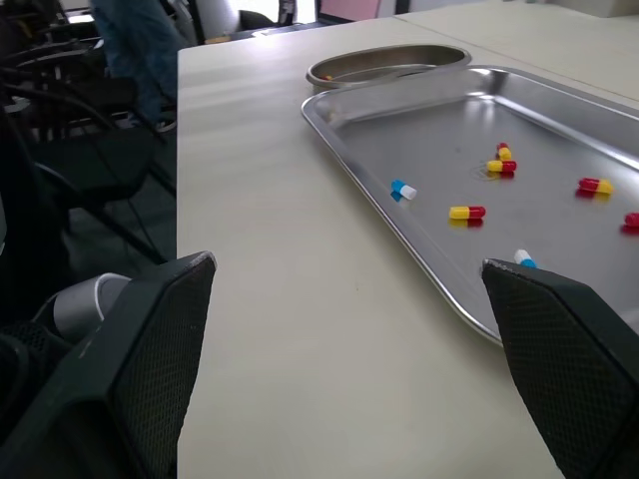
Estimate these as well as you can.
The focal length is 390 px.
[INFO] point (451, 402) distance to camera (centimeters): 14.0
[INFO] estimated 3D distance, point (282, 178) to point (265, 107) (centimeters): 15.5
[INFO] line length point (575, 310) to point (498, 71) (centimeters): 34.7
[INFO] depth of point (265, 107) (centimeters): 40.5
